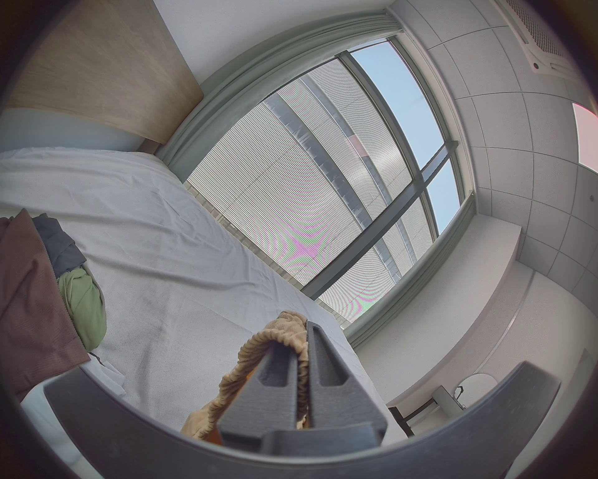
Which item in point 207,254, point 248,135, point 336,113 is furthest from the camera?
point 336,113

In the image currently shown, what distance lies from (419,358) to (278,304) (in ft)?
5.500

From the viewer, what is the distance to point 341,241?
144.6 centimetres

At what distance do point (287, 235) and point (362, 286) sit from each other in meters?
0.951

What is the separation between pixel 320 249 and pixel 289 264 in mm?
298

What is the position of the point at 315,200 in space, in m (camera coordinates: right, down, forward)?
(0.128, -0.314, 1.240)

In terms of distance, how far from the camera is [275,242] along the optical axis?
1255 millimetres

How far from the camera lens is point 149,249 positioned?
347 mm

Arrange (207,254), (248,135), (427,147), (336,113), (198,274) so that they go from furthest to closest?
1. (427,147)
2. (336,113)
3. (248,135)
4. (207,254)
5. (198,274)

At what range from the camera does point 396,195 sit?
57.76 inches

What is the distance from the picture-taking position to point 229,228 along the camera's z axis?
3.645ft

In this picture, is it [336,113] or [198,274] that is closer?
[198,274]

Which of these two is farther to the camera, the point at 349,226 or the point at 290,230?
the point at 349,226

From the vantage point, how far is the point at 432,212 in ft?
5.071

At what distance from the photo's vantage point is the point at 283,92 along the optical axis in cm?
91.0

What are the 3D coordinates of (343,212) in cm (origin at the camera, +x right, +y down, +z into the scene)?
(38.4, -24.1, 135.1)

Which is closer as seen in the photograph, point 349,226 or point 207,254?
point 207,254

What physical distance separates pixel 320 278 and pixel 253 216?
80.1 cm

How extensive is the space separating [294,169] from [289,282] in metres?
0.942

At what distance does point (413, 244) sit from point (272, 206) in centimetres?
162.0

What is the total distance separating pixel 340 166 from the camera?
1209 millimetres

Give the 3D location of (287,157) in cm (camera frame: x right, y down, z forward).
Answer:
(-8.2, -59.3, 107.8)

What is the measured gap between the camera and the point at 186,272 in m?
0.422
